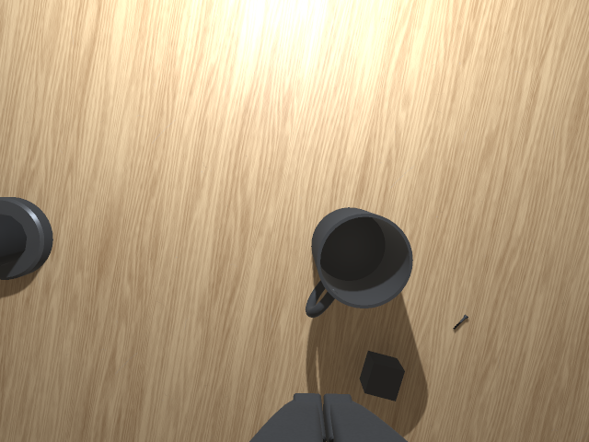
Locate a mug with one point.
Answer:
(358,261)

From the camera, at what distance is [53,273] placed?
473 millimetres

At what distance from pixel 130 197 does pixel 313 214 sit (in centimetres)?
20.5

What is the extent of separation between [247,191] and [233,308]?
136mm

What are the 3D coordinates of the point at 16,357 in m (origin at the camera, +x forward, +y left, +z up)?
(0.481, 0.320, -0.157)

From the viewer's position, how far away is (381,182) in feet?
1.53

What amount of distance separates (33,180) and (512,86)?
539 millimetres

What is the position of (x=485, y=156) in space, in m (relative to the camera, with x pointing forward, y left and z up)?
(0.467, -0.213, 0.072)

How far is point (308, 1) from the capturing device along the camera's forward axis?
0.45 m

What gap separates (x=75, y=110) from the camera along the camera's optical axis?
0.46 m

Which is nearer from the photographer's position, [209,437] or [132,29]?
[132,29]

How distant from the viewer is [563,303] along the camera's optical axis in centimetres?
48.2

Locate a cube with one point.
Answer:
(381, 376)

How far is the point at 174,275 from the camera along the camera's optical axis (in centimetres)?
47.5

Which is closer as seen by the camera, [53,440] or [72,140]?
[72,140]

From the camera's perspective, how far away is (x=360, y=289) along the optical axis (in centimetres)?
43.2

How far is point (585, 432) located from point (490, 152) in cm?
35.2

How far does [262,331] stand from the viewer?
481 mm
